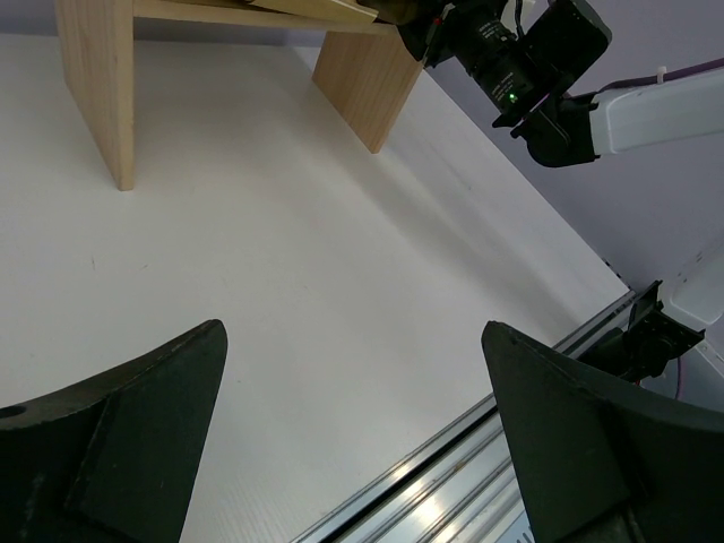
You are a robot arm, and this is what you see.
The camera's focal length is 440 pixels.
Hey, which is nearer the camera, the spot at column 666, row 499 or the spot at column 177, row 301?
That would be the spot at column 666, row 499.
What's the depth of the spot at column 167, row 498 in this frame? Answer in cm.
It's roughly 10 centimetres from the lens.
I need to know which of the spot at column 603, row 45 and the spot at column 63, row 37 is farther from the camera.
The spot at column 63, row 37 lies farther out.
